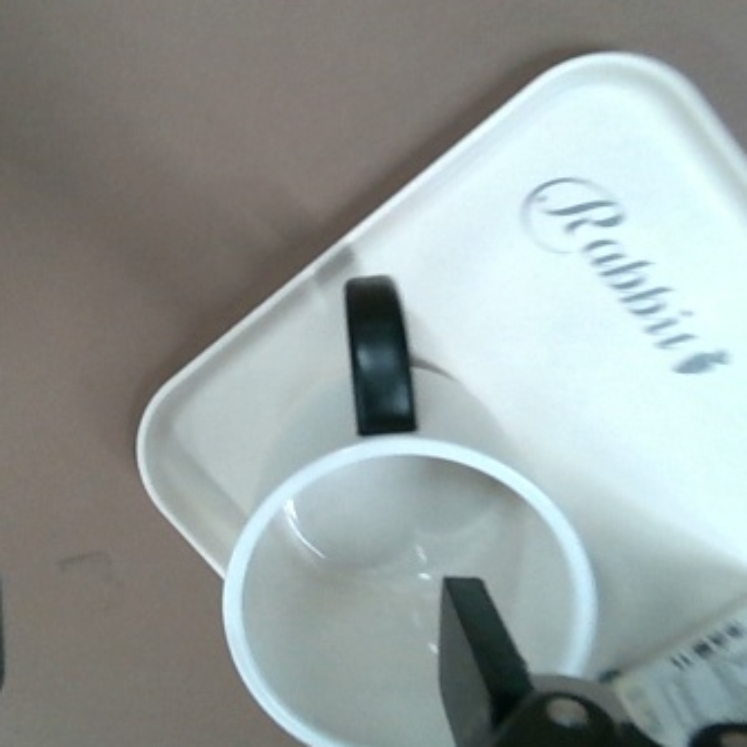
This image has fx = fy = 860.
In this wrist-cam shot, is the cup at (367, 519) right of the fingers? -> Yes.
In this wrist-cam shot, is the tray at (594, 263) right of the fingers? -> Yes.
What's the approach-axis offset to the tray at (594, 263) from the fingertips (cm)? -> 12.4 cm.
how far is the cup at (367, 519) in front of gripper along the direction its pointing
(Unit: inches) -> 5.4 in.
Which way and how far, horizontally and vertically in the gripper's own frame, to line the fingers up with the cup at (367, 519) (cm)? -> 4.3 cm to the right, then 2.4 cm down.
